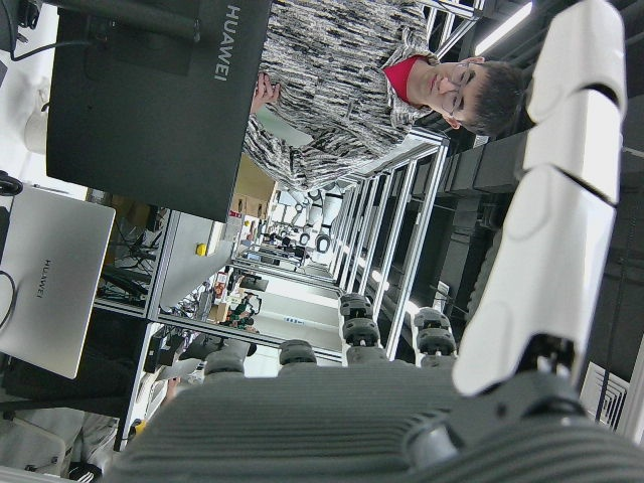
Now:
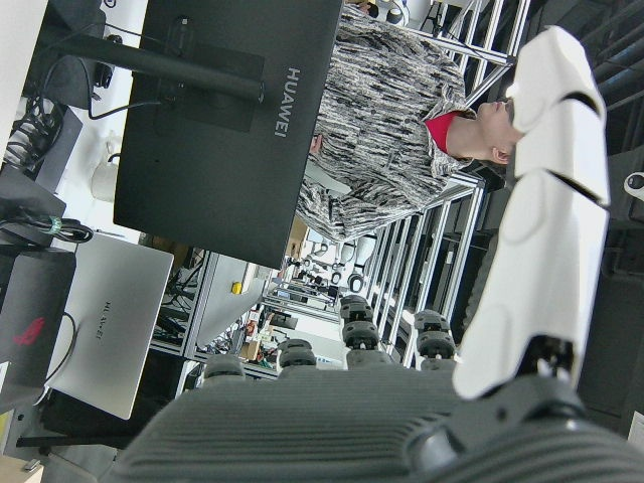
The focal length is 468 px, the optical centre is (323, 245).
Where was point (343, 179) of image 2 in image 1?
[304, 129]
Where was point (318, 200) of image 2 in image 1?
[279, 152]
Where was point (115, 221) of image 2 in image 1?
[48, 174]
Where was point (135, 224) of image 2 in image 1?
[70, 177]
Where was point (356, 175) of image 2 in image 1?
[317, 125]
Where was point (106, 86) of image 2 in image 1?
[32, 26]
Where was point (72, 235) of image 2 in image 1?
[2, 188]
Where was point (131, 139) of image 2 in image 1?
[60, 83]
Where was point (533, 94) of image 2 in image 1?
moved
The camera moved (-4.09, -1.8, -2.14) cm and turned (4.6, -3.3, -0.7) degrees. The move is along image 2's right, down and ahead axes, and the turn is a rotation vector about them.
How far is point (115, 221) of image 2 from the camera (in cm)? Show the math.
Same point in image 1: (48, 174)
Lens distortion: small
Without the rotation = (48, 174) rotated by (-4.6, 3.3, 0.7) degrees = (86, 211)
Parallax in x = 86 - 115 = -29 px
Pixels from centre = 86 - 323 = -237 px
Depth = (focal length · move right - pixels from centre · move ahead) / parallax = (468 · (-4.09) - (-237) · (-2.14)) / (-29) = (-1914.12 - 507.18) / (-29) = -2421.3 / (-29) = 83.5 cm
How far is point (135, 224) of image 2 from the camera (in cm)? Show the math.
Same point in image 1: (70, 177)
Lens distortion: small
Without the rotation = (70, 177) rotated by (-4.6, 3.3, 0.7) degrees = (106, 214)
Parallax in x = 106 - 135 = -29 px
Pixels from centre = 106 - 323 = -217 px
Depth = (focal length · move right - pixels from centre · move ahead) / parallax = (468 · (-4.09) - (-217) · (-2.14)) / (-29) = (-1914.12 - 464.38) / (-29) = -2378.5 / (-29) = 82.0 cm
